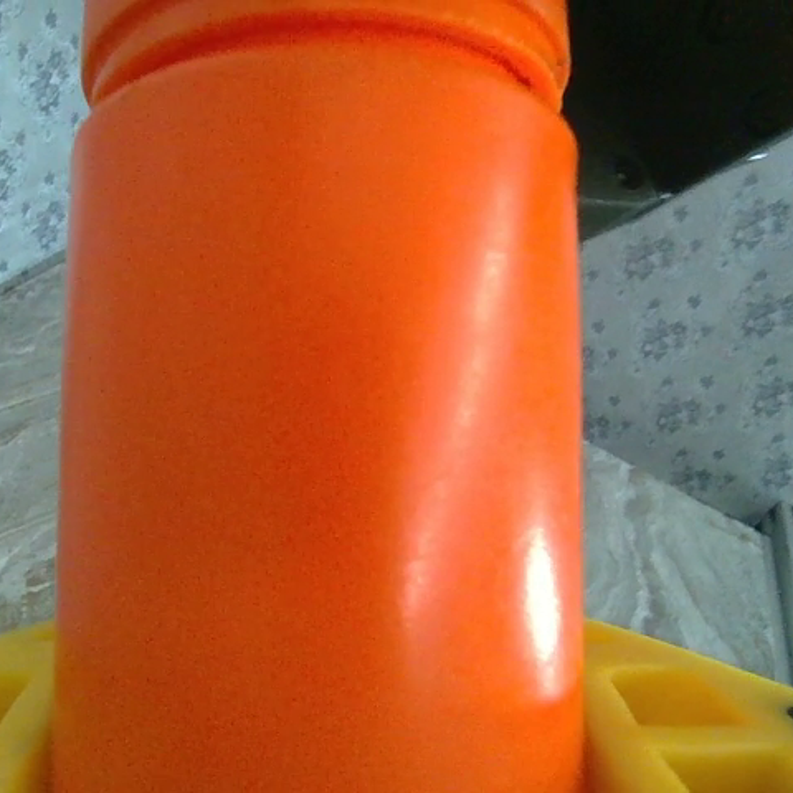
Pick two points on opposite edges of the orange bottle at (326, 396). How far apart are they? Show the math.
Actual size ≈ 4.8 cm
Edge pixels: (63, 396), (580, 396)
Size in the image = 580 - 63 = 517 px
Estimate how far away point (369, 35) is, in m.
0.051
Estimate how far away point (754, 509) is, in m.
0.679
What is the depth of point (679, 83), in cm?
10.2
